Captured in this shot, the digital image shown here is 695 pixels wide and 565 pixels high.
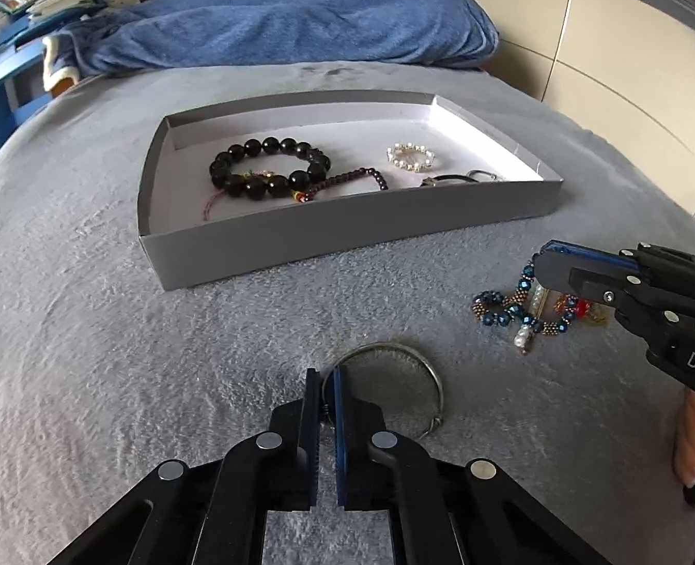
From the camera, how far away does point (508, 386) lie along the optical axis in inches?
4.90

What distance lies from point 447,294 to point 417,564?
13.4 centimetres

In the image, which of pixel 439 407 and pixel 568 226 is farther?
pixel 568 226

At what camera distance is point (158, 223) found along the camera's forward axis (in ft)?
0.492

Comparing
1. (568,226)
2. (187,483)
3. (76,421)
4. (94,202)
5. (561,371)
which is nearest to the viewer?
(187,483)

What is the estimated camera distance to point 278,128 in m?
0.277

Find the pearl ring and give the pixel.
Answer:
(410, 158)

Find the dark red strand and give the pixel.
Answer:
(355, 177)

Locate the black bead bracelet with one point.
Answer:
(272, 169)

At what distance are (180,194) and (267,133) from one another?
0.390 ft

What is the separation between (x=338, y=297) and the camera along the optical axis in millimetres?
150

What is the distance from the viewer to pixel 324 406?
105 mm

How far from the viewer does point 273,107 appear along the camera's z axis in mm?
262

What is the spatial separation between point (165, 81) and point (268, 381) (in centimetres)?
67.1

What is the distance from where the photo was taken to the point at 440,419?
11.4cm

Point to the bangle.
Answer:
[425,373]

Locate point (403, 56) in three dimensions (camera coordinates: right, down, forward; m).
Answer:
(0.172, -0.654, 0.743)

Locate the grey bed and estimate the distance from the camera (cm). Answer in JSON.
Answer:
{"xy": [71, 352], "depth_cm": 10.9}

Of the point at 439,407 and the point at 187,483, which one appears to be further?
the point at 439,407

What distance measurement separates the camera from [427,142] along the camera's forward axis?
0.940 feet

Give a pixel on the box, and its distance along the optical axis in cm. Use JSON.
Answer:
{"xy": [329, 239], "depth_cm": 15.7}

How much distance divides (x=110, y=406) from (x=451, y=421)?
0.141m

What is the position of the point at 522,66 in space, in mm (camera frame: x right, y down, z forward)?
(902, -1103, 1158)
